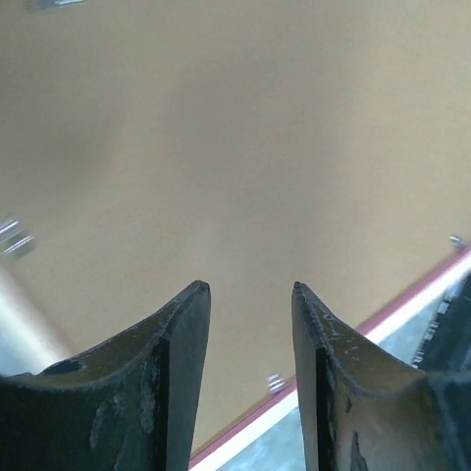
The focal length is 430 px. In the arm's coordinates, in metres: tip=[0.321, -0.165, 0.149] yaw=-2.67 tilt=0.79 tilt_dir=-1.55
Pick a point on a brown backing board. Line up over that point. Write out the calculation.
Brown backing board: at (251, 146)
Where the gripper would land: (173, 226)
Error right in the image ~ 0.053 m
Error up in the image ~ 0.051 m
Image right, in the arm's axes = (cos(yaw), sin(yaw)) = (cos(-2.67), sin(-2.67)) = (-0.891, -0.454)
Image up, in the arm's axes = (-sin(yaw), cos(yaw)) = (0.454, -0.891)
Move = error right * image right + error up * image up = 0.053 * (-0.891, -0.454) + 0.051 * (0.454, -0.891) = (-0.024, -0.070) m
New position = tip + move = (0.321, -0.165) + (-0.024, -0.070) = (0.297, -0.235) m
Length of the move = sqrt((-0.024)**2 + (-0.070)**2) = 0.074 m
Already lined up (within 0.02 m)? 0.074 >= 0.02, so no
